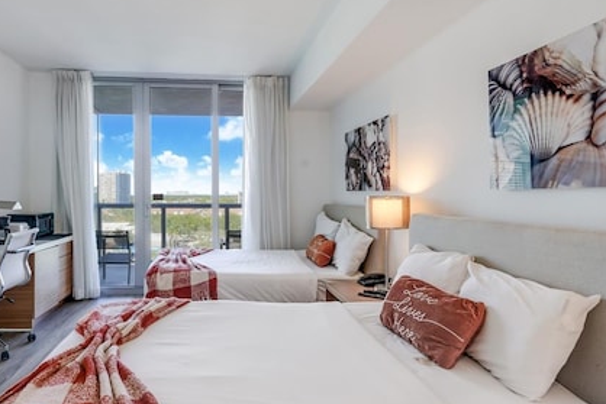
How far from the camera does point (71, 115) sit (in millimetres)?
3754

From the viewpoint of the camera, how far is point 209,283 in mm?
2880

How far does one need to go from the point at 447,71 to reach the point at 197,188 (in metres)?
3.19

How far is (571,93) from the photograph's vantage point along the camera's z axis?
1.63m

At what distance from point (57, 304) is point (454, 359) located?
3.90 meters

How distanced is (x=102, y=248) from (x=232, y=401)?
383cm

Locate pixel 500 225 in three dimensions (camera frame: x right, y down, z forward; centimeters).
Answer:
(92, 11, 186)

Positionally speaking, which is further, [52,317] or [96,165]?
[96,165]

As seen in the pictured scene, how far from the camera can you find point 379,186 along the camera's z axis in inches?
129

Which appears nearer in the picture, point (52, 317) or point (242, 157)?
point (52, 317)

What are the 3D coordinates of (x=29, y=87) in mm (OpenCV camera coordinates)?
(-3358, -1408, 3730)

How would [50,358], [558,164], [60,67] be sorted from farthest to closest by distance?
1. [60,67]
2. [558,164]
3. [50,358]

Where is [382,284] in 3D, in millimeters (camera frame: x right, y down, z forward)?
(592, 657, 2937)

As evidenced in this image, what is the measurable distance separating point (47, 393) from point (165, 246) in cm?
353

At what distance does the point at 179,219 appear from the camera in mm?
4475

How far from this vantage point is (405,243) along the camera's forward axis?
2.91 metres

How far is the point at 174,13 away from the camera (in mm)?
2670

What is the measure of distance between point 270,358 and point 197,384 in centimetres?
35

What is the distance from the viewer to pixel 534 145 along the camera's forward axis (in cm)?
181

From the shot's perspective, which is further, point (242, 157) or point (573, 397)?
point (242, 157)

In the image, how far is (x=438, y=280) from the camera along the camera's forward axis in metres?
1.92

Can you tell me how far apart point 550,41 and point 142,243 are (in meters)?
4.21

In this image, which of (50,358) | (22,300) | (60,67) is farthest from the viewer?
(60,67)
